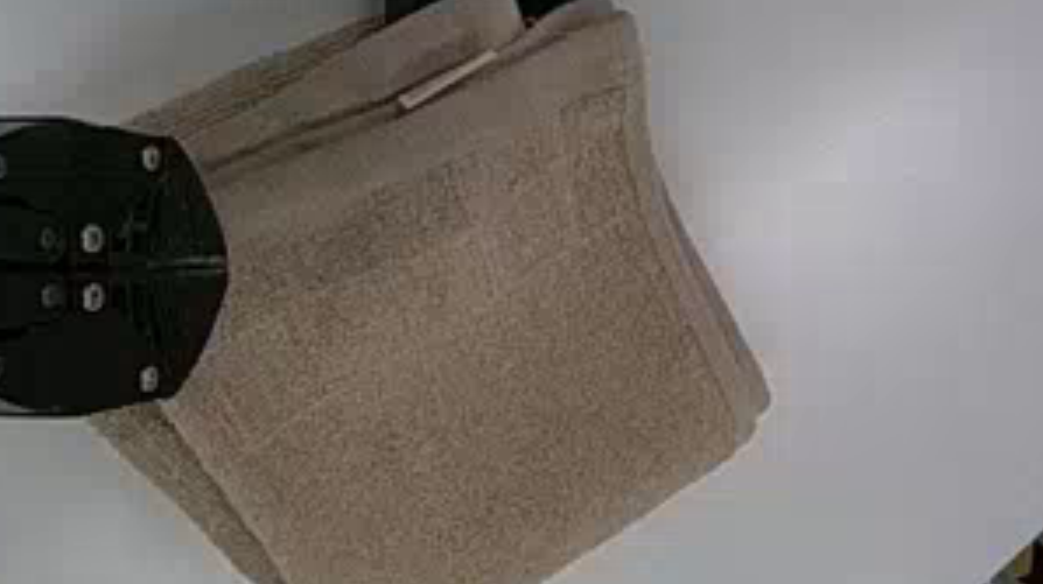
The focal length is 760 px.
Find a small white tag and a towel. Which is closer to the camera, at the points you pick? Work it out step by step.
Small white tag: at (421, 96), depth ≈ 20.7 cm
Towel: at (477, 379), depth ≈ 25.0 cm
Depths: 20.7 < 25.0
Answer: small white tag
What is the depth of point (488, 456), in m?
0.255
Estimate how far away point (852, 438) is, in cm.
37.2
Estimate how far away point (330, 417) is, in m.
0.233
